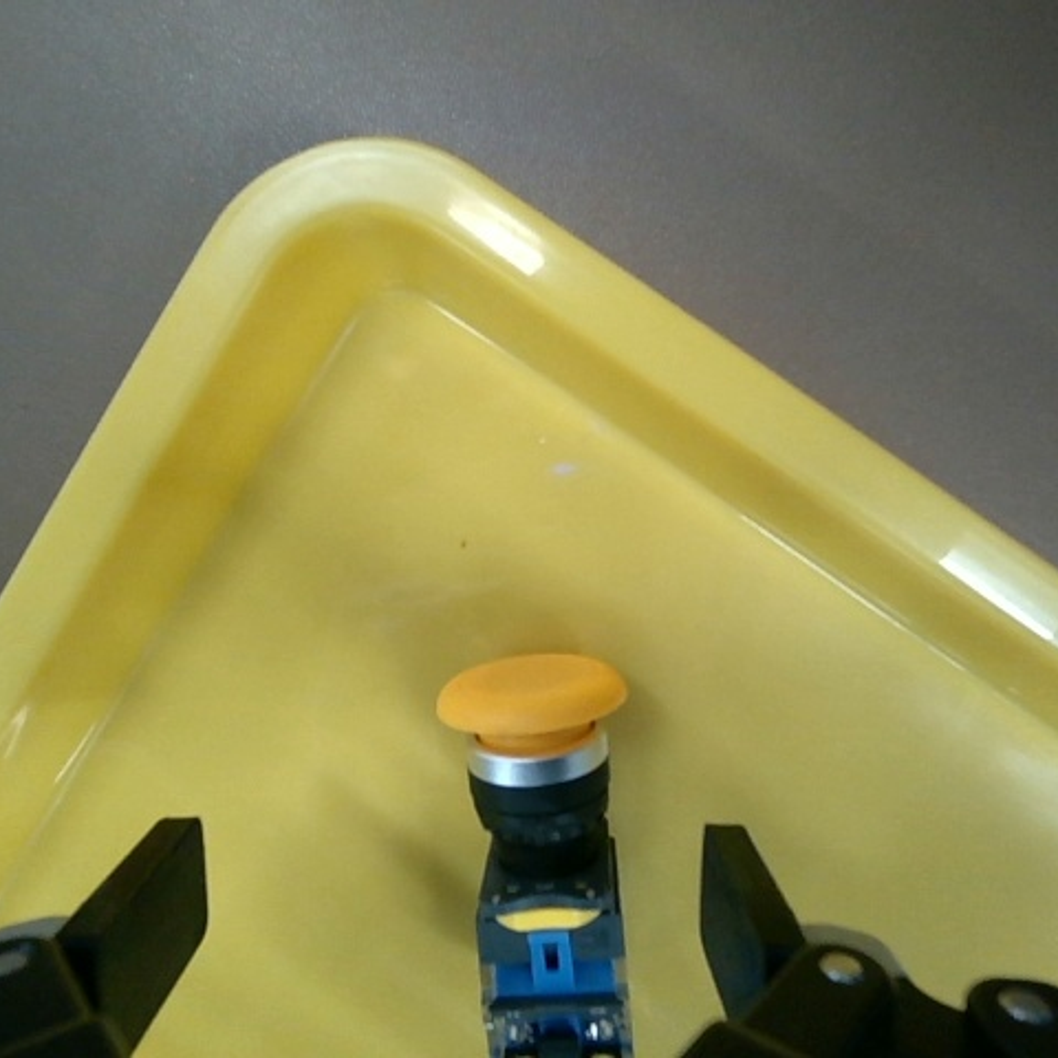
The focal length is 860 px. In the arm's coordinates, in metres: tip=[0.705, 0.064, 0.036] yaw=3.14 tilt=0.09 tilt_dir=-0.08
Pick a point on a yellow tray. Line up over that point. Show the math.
Yellow tray: pixel (406, 446)
Where the gripper would land: (468, 817)
Offset right in the picture ~ -0.016 m
Offset up in the picture ~ 0.076 m
Picture right, in the arm's axes = (cos(yaw), sin(yaw)) = (cos(3.14), sin(3.14)) = (-1.000, 0.002)
Picture up, in the arm's axes = (-sin(yaw), cos(yaw)) = (-0.002, -1.000)
Move = offset right * picture right + offset up * picture up = -0.016 * (-1.000, 0.002) + 0.076 * (-0.002, -1.000) = (0.016, -0.076) m
Target = tip + move = (0.705, 0.064) + (0.016, -0.076) = (0.721, -0.012) m
Length of the move = sqrt(0.016**2 + (-0.076)**2) = 0.078 m
Lined up before moving (within 0.02 m)? 0.078 >= 0.02, so no
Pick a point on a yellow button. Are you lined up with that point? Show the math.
Yellow button: pixel (527, 704)
Where the gripper would land: (468, 817)
Offset right in the picture ~ 0.013 m
Offset up in the picture ~ 0.025 m
Picture right, in the arm's axes = (cos(yaw), sin(yaw)) = (cos(3.14), sin(3.14)) = (-1.000, 0.002)
Picture up, in the arm's axes = (-sin(yaw), cos(yaw)) = (-0.002, -1.000)
Move = offset right * picture right + offset up * picture up = 0.013 * (-1.000, 0.002) + 0.025 * (-0.002, -1.000) = (-0.013, -0.025) m
Target = tip + move = (0.705, 0.064) + (-0.013, -0.025) = (0.692, 0.039) m
Length of the move = sqrt((-0.013)**2 + (-0.025)**2) = 0.028 m
Lined up (within 0.02 m)? 0.028 >= 0.02, so no
